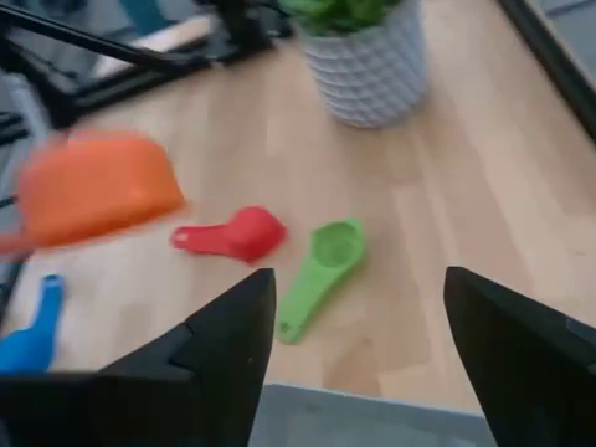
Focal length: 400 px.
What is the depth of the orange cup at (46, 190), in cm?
18.8
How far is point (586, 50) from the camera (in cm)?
155.3
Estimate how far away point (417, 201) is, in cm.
41.0
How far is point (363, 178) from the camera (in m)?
0.448
